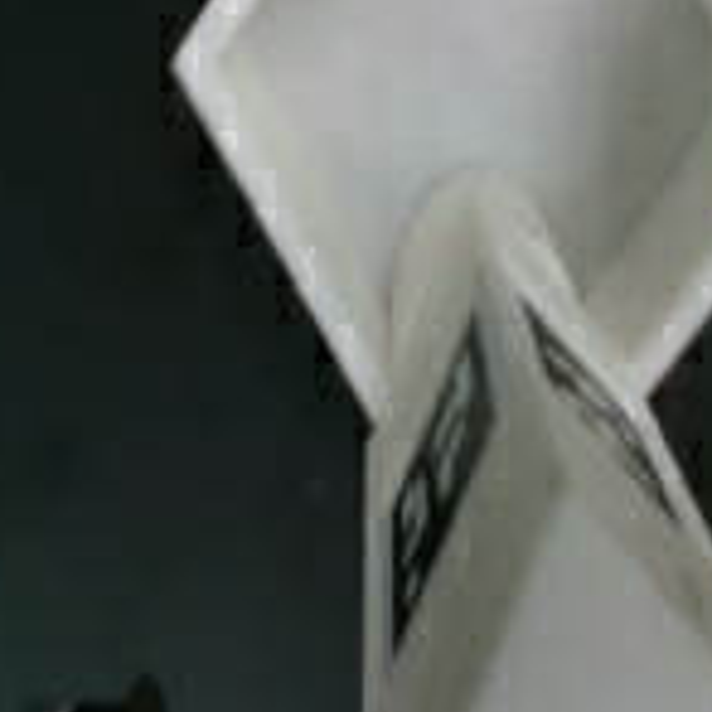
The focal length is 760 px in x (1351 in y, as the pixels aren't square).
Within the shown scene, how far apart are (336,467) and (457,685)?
0.296 feet

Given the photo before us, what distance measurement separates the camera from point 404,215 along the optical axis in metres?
0.15

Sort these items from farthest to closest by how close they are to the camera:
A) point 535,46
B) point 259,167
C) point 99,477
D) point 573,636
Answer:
point 99,477, point 535,46, point 259,167, point 573,636

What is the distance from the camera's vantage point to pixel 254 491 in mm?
160

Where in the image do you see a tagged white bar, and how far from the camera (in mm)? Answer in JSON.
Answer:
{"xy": [544, 501], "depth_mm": 64}

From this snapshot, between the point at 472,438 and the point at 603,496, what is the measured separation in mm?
20

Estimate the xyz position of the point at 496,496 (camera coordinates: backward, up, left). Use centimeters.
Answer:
(-7.4, -0.8, -1.4)

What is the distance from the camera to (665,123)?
14.2cm

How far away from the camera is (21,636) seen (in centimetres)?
16.8

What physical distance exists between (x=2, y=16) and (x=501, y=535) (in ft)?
0.37

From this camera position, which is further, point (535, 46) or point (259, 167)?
point (535, 46)

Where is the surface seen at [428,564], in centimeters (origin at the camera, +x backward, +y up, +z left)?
(-8.7, -1.3, -0.8)

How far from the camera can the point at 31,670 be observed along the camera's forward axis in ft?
0.56

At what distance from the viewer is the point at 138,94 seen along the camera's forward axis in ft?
0.48

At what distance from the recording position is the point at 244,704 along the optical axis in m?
0.17

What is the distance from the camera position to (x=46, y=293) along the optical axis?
6.03 inches

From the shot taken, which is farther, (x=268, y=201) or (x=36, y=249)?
(x=36, y=249)

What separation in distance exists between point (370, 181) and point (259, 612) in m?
0.06
